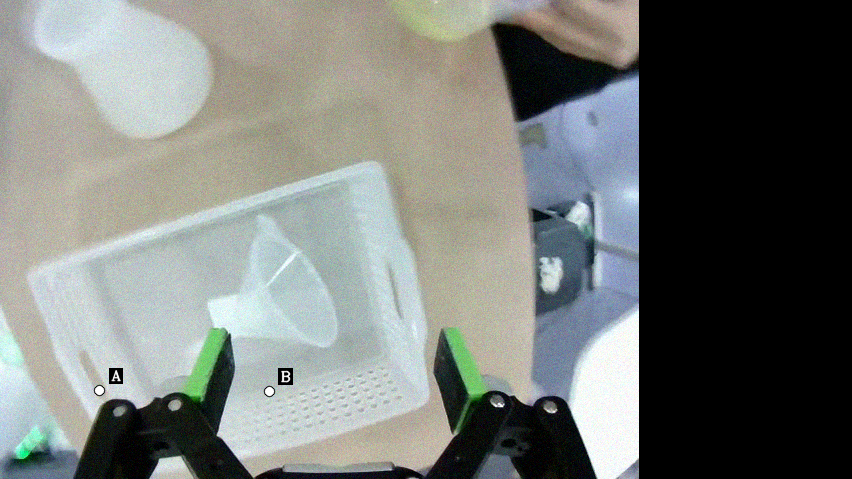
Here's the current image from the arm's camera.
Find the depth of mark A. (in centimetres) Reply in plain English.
Roughly 31.7 cm from the viewpoint.
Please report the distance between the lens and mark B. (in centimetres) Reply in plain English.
Around 34.8 cm.
